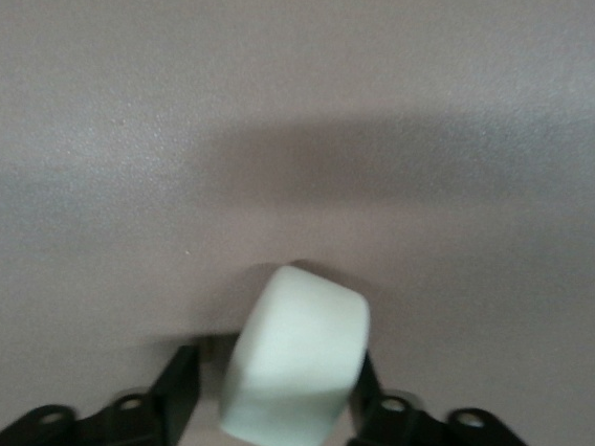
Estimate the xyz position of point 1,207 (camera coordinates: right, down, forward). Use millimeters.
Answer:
(-103, -5, 141)

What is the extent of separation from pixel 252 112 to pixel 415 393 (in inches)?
4.83

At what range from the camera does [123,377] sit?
0.153 metres

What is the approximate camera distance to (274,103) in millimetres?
138

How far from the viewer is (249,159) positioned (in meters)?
0.141

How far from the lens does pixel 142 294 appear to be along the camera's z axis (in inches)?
5.81

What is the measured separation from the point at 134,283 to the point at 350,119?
9.6 centimetres

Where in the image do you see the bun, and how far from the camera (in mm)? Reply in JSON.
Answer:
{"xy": [294, 361], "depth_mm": 121}

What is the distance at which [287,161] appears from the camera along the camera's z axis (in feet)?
0.464

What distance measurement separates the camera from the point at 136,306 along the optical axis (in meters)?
0.148

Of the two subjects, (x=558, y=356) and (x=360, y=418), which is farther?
(x=558, y=356)

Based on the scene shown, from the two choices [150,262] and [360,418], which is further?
[150,262]

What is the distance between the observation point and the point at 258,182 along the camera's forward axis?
14.2cm

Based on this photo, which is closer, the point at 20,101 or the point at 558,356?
the point at 20,101

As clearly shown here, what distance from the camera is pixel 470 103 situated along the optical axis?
0.140 m

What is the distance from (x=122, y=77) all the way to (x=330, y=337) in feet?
0.357

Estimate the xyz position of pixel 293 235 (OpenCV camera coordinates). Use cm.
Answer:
(-0.1, 0.4, 14.6)
